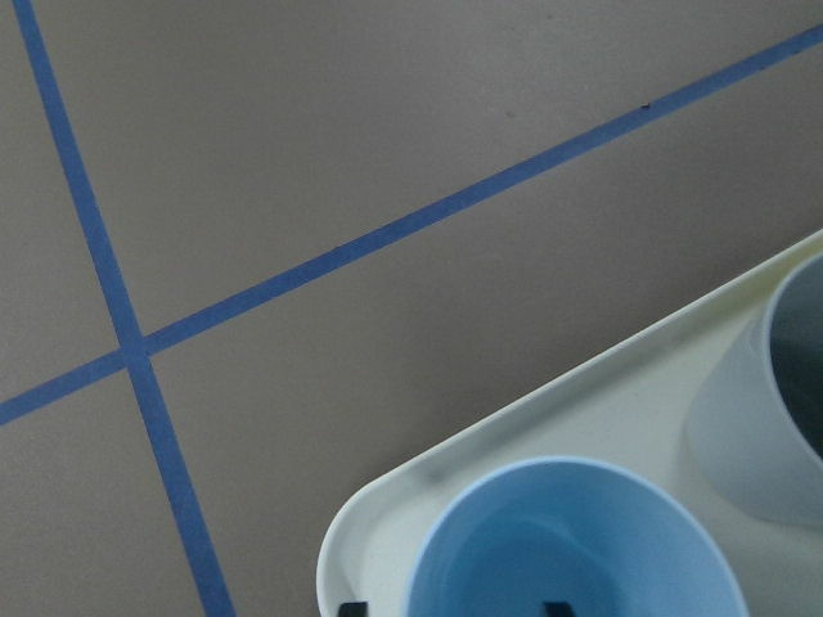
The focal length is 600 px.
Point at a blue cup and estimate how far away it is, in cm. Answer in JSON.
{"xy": [563, 536], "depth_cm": 20.6}
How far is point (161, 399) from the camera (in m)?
0.247
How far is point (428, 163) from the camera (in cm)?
28.8
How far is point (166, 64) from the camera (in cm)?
32.2
